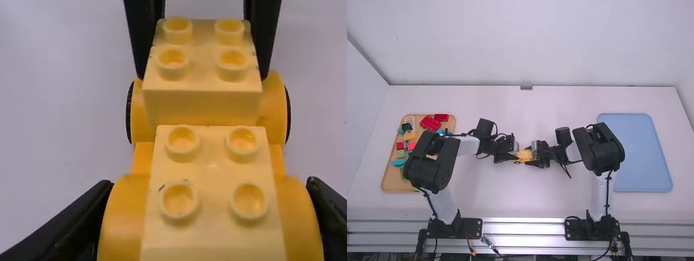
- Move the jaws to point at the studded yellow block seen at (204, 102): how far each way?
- left: 0.1 centimetres and up: 3.2 centimetres
